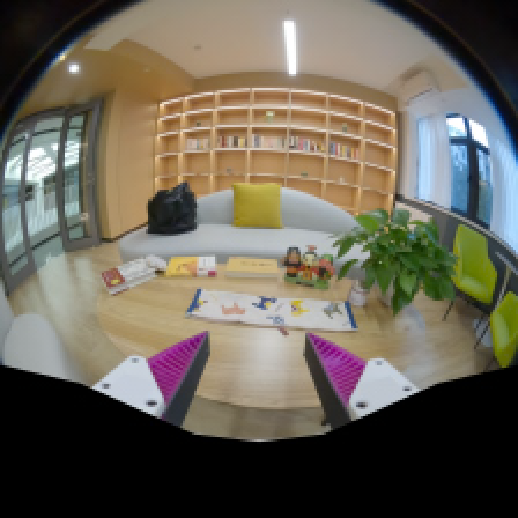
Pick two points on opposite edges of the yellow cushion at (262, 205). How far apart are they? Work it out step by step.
True span ~ 35.4 cm
Endpoints: (234, 205), (278, 205)
Apparent span = 278 - 234 = 44 px
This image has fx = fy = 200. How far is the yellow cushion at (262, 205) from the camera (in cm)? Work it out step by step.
Depth = focal length * true span / apparent span = 200 * 35.4 / 44 = 160.9 cm
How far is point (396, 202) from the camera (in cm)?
261.7
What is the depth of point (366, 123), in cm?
223.6
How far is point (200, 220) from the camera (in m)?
1.665
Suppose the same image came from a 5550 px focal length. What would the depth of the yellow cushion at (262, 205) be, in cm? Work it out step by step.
Depth = focal length * true span / apparent span = 5550 * 35.4 / 44 = 4465.2 cm
